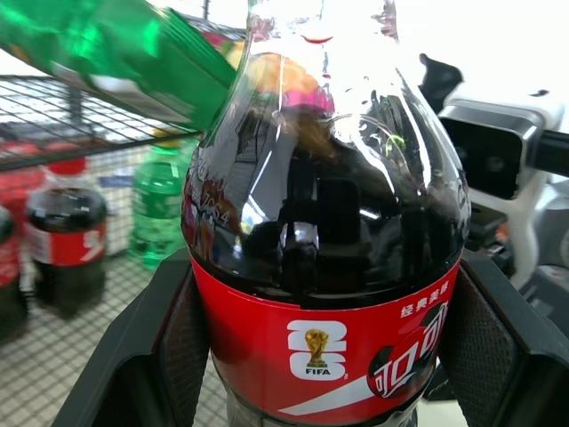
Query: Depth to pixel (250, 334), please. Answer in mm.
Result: Approximately 64 millimetres.
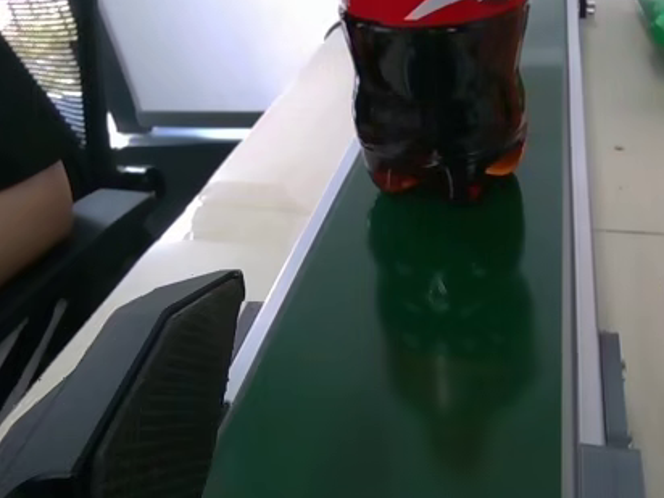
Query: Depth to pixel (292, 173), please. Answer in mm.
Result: Approximately 412 millimetres.
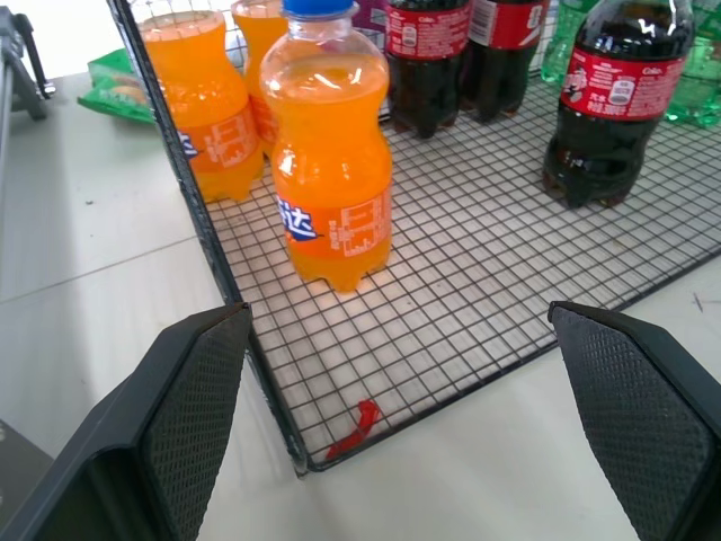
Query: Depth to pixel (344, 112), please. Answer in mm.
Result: Approximately 189 millimetres.
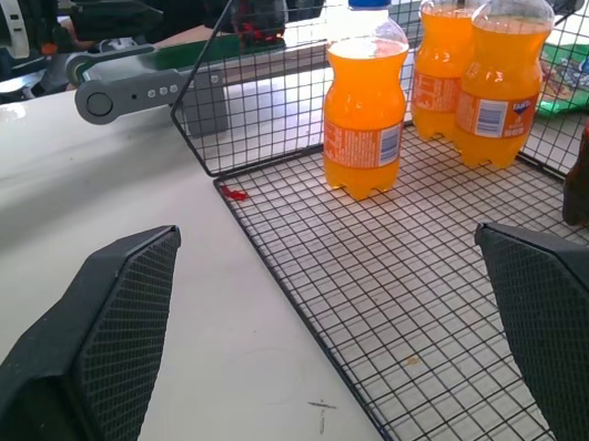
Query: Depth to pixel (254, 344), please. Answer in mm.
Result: Approximately 258 millimetres.
